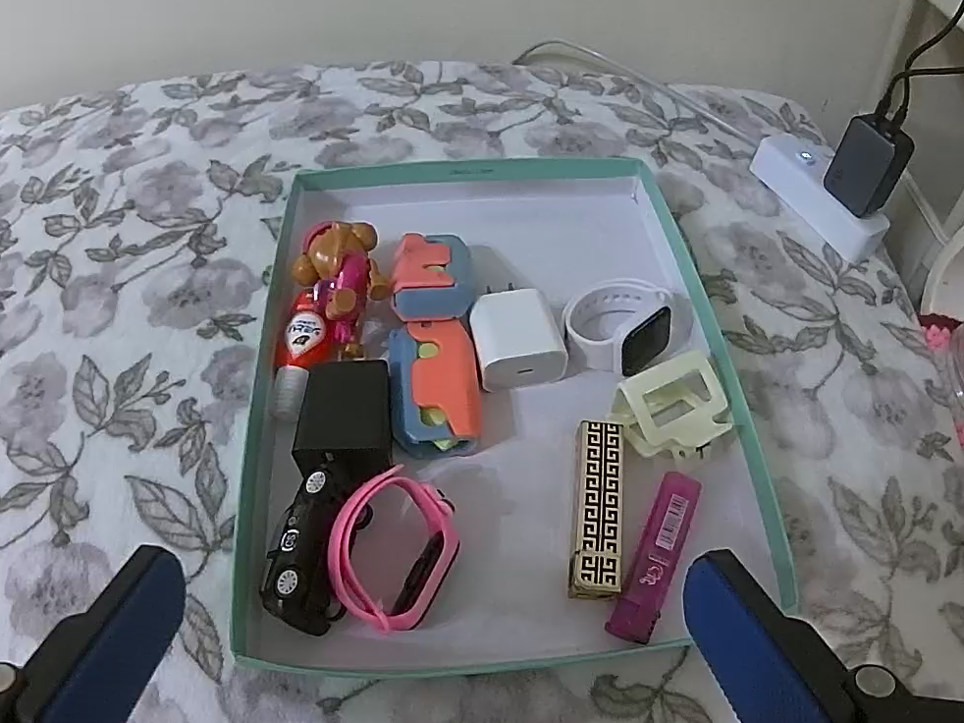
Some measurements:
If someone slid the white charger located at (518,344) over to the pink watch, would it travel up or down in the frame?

Down

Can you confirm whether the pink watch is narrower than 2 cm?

No

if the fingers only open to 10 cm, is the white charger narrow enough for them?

Yes

